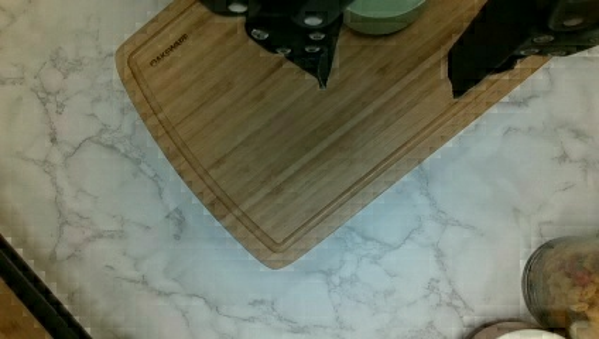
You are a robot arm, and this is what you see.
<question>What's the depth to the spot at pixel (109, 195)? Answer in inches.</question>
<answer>Maybe 18.4 in.</answer>
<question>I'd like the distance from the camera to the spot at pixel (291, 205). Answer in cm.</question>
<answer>Close to 43.4 cm.</answer>
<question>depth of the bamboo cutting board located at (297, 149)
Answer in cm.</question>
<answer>Close to 44.1 cm.</answer>
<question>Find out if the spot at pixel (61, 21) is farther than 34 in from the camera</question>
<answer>No.</answer>
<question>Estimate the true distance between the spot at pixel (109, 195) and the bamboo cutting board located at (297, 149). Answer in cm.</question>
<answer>Looks like 20.8 cm.</answer>
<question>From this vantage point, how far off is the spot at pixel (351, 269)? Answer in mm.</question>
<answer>The camera is 437 mm from the spot at pixel (351, 269).</answer>
